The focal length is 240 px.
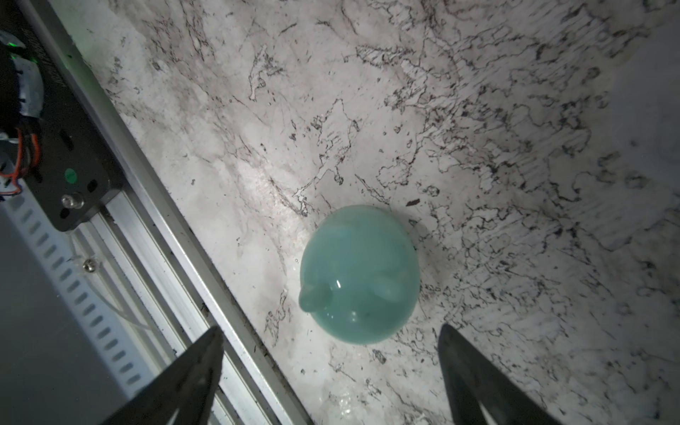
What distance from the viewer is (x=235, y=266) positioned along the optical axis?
17.1cm

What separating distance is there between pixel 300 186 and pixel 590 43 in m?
0.169

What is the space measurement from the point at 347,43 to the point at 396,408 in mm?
222

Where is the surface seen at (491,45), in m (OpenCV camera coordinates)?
(0.086, -0.081, 0.127)

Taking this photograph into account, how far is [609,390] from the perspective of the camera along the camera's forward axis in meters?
0.140

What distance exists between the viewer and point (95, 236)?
18.4 cm

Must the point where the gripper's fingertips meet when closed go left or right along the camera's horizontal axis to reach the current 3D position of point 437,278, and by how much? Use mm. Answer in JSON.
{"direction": "right", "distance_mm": 65}

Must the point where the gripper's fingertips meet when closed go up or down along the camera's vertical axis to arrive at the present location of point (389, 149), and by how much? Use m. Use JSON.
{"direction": "up", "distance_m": 0.083}

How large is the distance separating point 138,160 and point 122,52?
0.069 m

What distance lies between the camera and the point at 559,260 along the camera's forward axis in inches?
5.33

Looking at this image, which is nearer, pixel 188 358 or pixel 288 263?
pixel 188 358

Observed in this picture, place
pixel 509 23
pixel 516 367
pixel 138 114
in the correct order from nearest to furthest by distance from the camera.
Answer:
1. pixel 509 23
2. pixel 516 367
3. pixel 138 114

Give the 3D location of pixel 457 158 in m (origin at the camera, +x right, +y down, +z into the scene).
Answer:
(0.073, -0.026, 0.137)

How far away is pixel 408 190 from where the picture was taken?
0.473 feet

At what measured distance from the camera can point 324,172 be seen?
151 millimetres

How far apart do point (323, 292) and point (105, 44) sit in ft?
0.710

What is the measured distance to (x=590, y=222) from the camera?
130 millimetres

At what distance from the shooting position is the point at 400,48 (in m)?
0.135

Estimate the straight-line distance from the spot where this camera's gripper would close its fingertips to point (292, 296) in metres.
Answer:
0.077

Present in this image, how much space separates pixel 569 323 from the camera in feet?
0.454

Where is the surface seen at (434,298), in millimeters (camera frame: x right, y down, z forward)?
(65, 54, 150)

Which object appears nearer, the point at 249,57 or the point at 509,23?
the point at 509,23

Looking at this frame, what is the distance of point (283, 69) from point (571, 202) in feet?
0.589

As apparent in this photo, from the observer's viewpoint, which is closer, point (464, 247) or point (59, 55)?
point (464, 247)

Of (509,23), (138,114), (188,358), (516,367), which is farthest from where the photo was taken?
(138,114)

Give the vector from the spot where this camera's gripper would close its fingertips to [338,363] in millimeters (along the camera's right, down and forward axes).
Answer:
(4, 52, 71)

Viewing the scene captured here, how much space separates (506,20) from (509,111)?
0.043 meters
